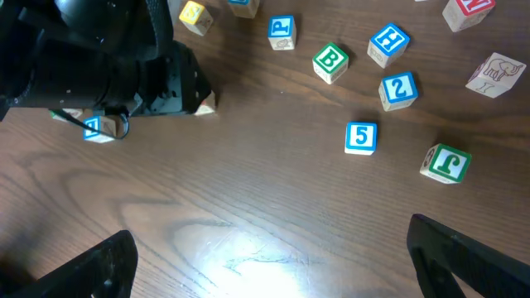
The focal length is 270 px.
Quick question: the block at pixel column 493, row 79 or the blue-edged cube at pixel column 361, row 132, which is closer to the gripper's fingertips? Format: JSON
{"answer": "blue-edged cube"}
Vertically in the image, from the blue-edged cube at pixel column 361, row 132 to the small cube at pixel column 330, row 60: up or down? Format: JSON
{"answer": "up"}
Is the small cube at pixel column 330, row 60 placed to the left of the hand? Format: JSON
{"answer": false}
